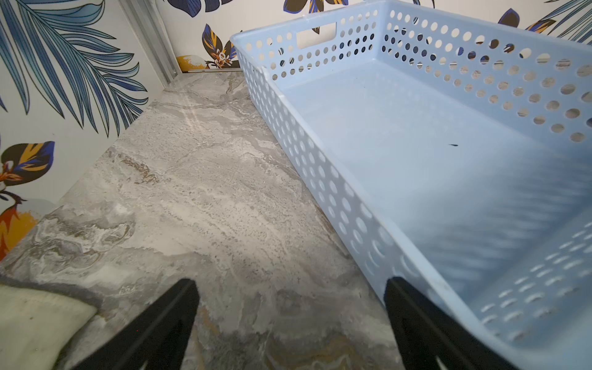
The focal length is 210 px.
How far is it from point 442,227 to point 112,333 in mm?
251

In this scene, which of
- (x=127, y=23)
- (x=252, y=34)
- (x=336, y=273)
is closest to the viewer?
(x=336, y=273)

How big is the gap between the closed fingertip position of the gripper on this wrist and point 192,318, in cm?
4.7

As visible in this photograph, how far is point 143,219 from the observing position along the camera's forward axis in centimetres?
19.5

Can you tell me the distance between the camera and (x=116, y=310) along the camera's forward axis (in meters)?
0.15

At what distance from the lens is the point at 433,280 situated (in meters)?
0.07

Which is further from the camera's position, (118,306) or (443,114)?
(443,114)

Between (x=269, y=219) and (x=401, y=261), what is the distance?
0.12 m

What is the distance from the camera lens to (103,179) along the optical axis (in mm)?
232

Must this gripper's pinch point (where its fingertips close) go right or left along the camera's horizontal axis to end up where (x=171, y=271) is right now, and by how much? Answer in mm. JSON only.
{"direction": "left", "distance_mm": 94}

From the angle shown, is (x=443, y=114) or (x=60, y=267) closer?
(x=60, y=267)

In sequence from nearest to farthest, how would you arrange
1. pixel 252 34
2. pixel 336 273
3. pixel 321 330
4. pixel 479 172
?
pixel 321 330, pixel 336 273, pixel 479 172, pixel 252 34

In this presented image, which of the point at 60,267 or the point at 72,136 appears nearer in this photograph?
the point at 60,267

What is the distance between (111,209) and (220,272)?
13.8 cm

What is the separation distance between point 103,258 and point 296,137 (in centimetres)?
18.6

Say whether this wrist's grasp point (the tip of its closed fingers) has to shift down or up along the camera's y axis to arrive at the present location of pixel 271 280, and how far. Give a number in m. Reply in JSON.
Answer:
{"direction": "down", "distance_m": 0.023}

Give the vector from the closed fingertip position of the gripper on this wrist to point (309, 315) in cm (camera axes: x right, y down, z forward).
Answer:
(1.2, 3.7, 4.2)

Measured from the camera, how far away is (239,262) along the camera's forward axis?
0.535ft

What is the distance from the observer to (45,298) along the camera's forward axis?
0.14 m

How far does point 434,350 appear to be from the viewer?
0.07 m

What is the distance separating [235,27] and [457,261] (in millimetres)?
463

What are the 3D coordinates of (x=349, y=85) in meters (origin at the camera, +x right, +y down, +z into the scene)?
(0.090, -0.128, 0.321)

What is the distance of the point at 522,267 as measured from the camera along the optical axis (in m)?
0.14

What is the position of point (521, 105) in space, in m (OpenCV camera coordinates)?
(0.240, -0.066, 0.215)

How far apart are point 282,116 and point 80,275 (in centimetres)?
20.4

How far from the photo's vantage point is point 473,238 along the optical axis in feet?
0.52

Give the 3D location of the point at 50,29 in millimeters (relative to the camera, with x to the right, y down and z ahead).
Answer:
(-295, -165, 252)
